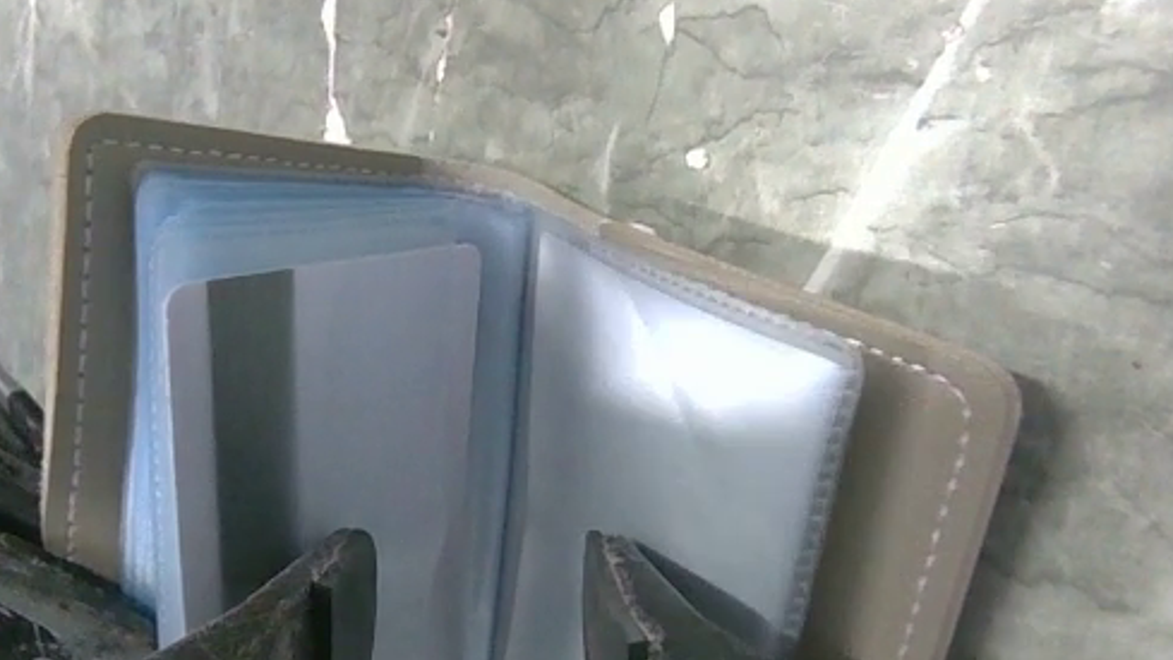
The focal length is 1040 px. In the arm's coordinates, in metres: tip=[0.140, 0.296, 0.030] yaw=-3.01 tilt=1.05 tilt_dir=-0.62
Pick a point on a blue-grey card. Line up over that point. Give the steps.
Blue-grey card: at (322, 435)
Where the gripper would land: (548, 540)
Gap right in the picture ≈ -0.005 m
Gap up in the picture ≈ 0.020 m
Picture right, in the arm's axes = (cos(yaw), sin(yaw)) = (cos(-3.01), sin(-3.01)) = (-0.991, -0.131)
Picture up, in the arm's axes = (-sin(yaw), cos(yaw)) = (0.131, -0.991)
Move = gap right × picture right + gap up × picture up = -0.005 × (-0.991, -0.131) + 0.020 × (0.131, -0.991) = (0.008, -0.019) m
Target = tip + move = (0.140, 0.296) + (0.008, -0.019) = (0.148, 0.277) m
Length of the move = √(0.008² + (-0.019)²) = 0.021 m
Lined up before moving (within 0.02 m)? 0.021 ≥ 0.02, so no
